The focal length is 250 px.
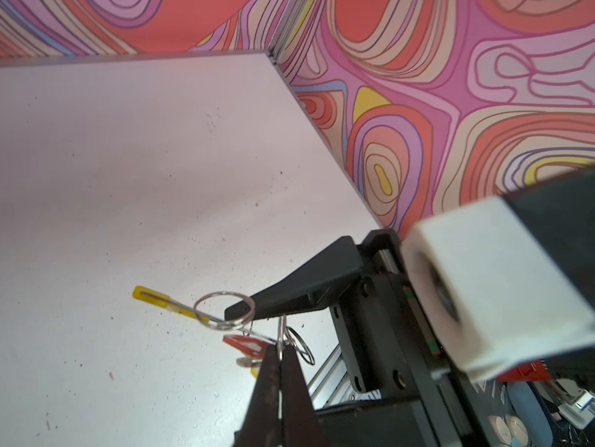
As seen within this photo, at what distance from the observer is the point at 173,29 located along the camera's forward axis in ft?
1.805

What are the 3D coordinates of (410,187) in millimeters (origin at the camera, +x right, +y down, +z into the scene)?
(307, -92, 715)

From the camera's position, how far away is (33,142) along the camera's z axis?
360 millimetres

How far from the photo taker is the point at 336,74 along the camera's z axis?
0.723 metres

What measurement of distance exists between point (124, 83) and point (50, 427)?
53.6 cm

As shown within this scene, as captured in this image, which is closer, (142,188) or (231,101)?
(142,188)

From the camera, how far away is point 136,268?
37.8 cm

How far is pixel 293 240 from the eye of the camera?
1.841 ft

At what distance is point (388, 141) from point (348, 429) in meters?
0.703

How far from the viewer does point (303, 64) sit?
77.8 centimetres

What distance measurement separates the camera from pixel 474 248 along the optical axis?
6.5 cm

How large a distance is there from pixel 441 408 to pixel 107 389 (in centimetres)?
39.6

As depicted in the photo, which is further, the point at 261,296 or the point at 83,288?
the point at 83,288

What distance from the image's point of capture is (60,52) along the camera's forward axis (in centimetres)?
44.2

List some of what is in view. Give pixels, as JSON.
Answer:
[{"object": "red-tagged silver key", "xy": [244, 343]}]

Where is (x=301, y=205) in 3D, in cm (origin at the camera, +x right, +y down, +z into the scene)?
(0.8, -4.3, 61.3)

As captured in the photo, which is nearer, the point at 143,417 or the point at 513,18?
the point at 143,417

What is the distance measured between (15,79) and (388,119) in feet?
2.534
